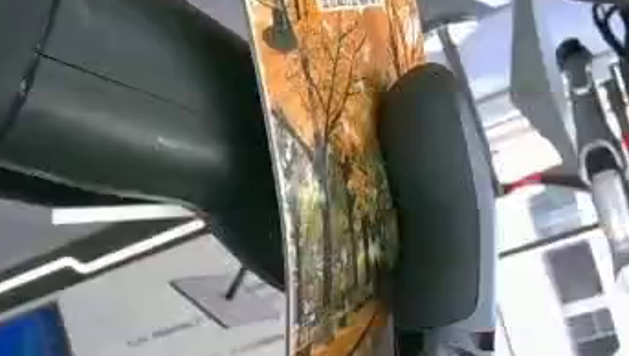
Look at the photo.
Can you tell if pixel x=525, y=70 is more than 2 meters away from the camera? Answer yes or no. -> Yes.
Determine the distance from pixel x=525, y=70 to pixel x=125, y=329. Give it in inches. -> 160.9 inches.
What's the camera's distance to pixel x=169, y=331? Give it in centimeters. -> 615.9 centimeters.
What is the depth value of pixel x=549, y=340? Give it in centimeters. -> 569.0 centimeters.
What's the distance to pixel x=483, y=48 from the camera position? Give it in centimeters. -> 442.6 centimeters.
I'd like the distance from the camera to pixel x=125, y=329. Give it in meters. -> 6.360 meters.
